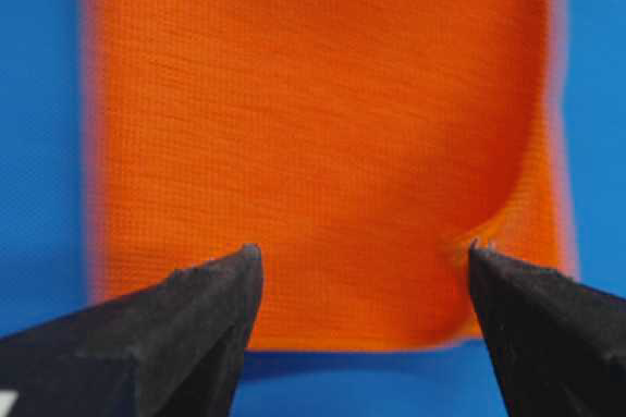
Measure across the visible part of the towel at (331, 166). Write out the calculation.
Actual span ~ 14.4 cm
Endpoints: (91, 166), (557, 166)
Apparent span = 557 - 91 = 466 px
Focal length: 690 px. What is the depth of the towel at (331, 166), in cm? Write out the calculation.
Depth = focal length * actual span / apparent span = 690 * 14.4 / 466 = 21.3 cm
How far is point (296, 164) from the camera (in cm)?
21.1
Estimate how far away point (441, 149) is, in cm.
21.7
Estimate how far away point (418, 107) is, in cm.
21.9
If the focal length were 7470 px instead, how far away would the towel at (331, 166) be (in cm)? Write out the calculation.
Depth = focal length * actual span / apparent span = 7470 * 14.4 / 466 = 230.8 cm
